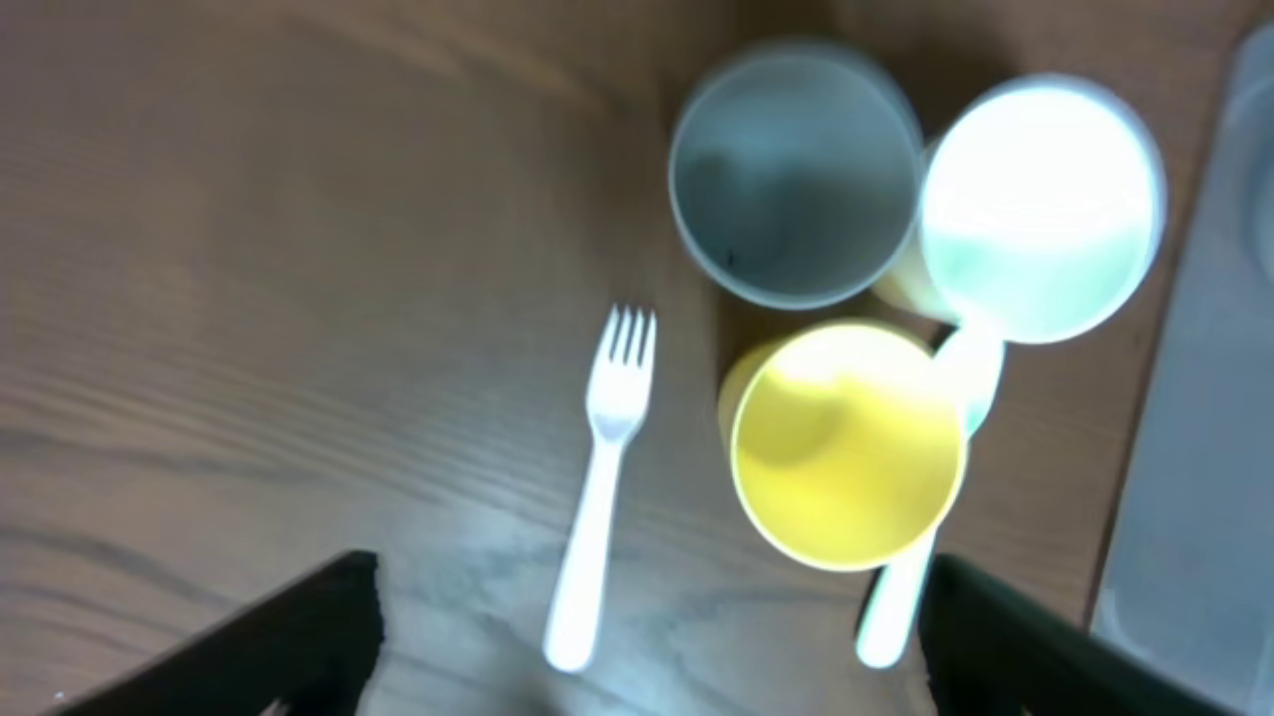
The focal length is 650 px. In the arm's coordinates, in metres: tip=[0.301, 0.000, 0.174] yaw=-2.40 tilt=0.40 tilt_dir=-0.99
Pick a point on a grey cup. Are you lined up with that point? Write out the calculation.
Grey cup: pixel (793, 162)
Spot straight below the gripper: (610, 412)
Gap right in the image ≈ 0.072 m
Gap up in the image ≈ 0.104 m
Image right, in the arm's axes = (cos(yaw), sin(yaw)) = (cos(-2.40), sin(-2.40)) = (-0.737, -0.675)
Image up, in the arm's axes = (-sin(yaw), cos(yaw)) = (0.675, -0.737)
Move = gap right × image right + gap up × image up = 0.072 × (-0.737, -0.675) + 0.104 × (0.675, -0.737) = (0.017, -0.125) m
Target = tip + move = (0.301, 0.000) + (0.017, -0.125) = (0.318, -0.125) m
Distance to move = √(0.017² + (-0.125)²) = 0.126 m
Lined up (within 0.02 m)? 0.126 ≥ 0.02, so no
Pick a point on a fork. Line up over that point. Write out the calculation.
Fork: pixel (618, 398)
Spot straight below the gripper: (610, 412)
Gap right in the image ≈ 0.003 m
Gap up in the image ≈ 0.007 m
Image right, in the arm's axes = (cos(yaw), sin(yaw)) = (cos(-2.40), sin(-2.40)) = (-0.737, -0.675)
Image up, in the arm's axes = (-sin(yaw), cos(yaw)) = (0.675, -0.737)
Move = gap right × image right + gap up × image up = 0.003 × (-0.737, -0.675) + 0.007 × (0.675, -0.737) = (0.003, -0.007) m
Target = tip + move = (0.301, 0.000) + (0.003, -0.007) = (0.304, -0.007) m
Distance to move = √(0.003² + (-0.007)²) = 0.008 m
Lined up already (within 0.02 m)? 0.008 < 0.02, so yes
